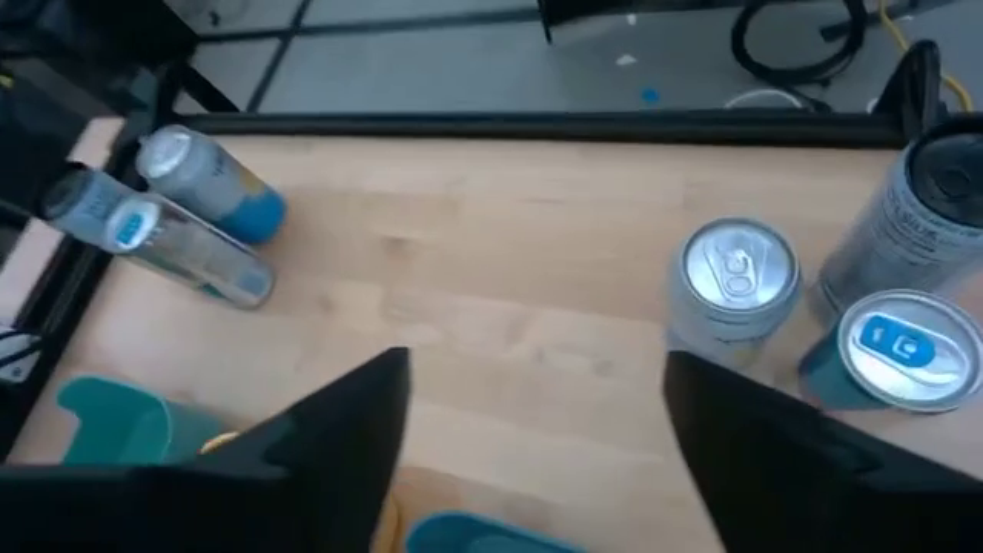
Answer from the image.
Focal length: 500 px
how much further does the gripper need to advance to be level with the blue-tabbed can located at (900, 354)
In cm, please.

Ignoring sideways offset, the blue-tabbed can located at (900, 354) is ahead of the fingertips along the tool axis by 8.3 centimeters.

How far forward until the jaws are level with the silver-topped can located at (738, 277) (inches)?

The axial distance from the jaws to the silver-topped can located at (738, 277) is 5.5 inches.

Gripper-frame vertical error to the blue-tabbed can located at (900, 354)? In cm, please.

The up/down move of the end effector in its own frame that lines it up with the blue-tabbed can located at (900, 354) is 4.4 centimeters down.

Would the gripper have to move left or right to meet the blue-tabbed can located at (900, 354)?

To reach the blue-tabbed can located at (900, 354), the hand has to go right.

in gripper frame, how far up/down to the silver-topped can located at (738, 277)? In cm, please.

The up/down move of the end effector in its own frame that lines it up with the silver-topped can located at (738, 277) is 3.1 centimeters down.

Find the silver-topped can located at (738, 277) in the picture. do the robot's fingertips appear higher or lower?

The robot's fingertips are lower in the picture.

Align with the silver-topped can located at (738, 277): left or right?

The silver-topped can located at (738, 277) is positioned to the gripper's right.

